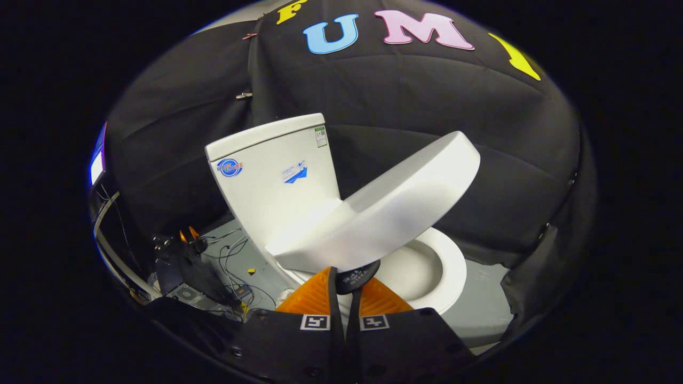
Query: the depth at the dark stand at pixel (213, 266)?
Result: Roughly 76.3 centimeters
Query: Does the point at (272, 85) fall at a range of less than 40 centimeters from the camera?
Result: No
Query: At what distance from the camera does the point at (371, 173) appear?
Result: Roughly 75.1 centimeters
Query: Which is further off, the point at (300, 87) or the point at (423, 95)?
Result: The point at (300, 87)
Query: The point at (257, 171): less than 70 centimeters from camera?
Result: Yes
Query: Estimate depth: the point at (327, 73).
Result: Roughly 57.5 centimeters
